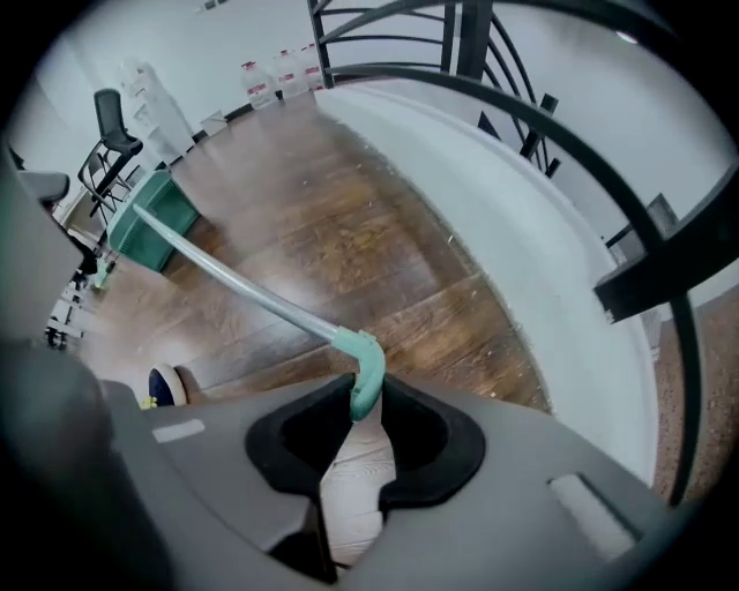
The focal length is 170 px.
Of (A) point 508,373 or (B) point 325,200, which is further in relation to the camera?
(B) point 325,200

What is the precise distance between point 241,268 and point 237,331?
0.426 ft

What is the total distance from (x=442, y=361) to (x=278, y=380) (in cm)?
24.7

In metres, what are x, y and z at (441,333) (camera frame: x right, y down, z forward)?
(0.101, 0.057, 0.245)

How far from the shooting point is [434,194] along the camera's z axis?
0.316 meters

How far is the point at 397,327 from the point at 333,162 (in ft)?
1.534

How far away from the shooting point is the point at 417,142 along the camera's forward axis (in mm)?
292

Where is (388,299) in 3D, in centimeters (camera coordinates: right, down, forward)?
(2.3, 0.7, 26.7)

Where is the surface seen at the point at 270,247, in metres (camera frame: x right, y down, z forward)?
(-0.206, -0.095, 0.315)

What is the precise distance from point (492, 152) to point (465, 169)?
9.3 centimetres

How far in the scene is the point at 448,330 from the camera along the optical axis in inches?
9.67

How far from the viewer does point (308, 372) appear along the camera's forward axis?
0.237 metres

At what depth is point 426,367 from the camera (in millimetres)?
230

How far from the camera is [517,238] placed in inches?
8.06

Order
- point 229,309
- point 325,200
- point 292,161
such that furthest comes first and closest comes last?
point 292,161 > point 325,200 > point 229,309

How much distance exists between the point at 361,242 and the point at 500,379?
31.9cm

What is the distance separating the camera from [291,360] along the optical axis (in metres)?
0.243

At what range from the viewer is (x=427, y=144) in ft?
0.898

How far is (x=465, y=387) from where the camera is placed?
0.710 feet

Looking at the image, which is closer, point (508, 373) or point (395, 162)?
point (508, 373)

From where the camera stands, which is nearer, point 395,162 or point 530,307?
point 530,307

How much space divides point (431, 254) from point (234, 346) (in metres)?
0.378

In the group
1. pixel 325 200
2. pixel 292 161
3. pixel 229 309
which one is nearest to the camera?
pixel 229 309
